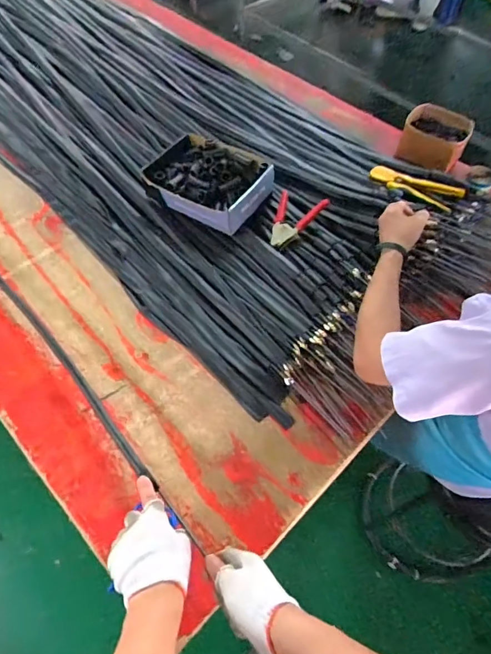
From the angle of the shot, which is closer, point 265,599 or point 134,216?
point 265,599

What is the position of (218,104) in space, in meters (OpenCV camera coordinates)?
(-0.079, -0.639, 1.237)

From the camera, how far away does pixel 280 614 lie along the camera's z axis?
0.480 metres

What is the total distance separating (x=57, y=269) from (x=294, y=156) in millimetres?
648

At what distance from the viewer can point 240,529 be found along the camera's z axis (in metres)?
0.661

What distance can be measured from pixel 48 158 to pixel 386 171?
2.843 ft

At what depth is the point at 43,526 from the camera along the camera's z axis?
1273mm

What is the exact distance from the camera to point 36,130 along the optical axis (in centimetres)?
119.0

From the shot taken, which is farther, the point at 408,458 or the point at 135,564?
the point at 408,458

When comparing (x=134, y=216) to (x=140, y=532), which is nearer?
(x=140, y=532)

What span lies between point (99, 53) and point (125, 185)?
0.637m

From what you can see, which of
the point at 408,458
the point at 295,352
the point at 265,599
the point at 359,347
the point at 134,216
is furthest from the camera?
the point at 134,216

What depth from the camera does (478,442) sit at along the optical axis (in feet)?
2.292

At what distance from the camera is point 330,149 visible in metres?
1.116

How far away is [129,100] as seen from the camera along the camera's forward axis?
1.235 meters

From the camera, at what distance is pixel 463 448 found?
0.734 meters

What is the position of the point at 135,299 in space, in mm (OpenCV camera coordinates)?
(-230, -57, 900)

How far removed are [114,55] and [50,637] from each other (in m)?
1.731

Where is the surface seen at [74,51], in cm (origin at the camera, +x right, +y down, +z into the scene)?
(-55.1, -88.7, 138.5)

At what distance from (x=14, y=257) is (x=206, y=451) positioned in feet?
2.052

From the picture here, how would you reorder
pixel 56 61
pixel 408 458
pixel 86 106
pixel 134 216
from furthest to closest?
pixel 56 61
pixel 86 106
pixel 134 216
pixel 408 458

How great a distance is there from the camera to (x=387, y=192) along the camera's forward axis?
0.960 metres

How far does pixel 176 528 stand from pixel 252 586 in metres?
0.131
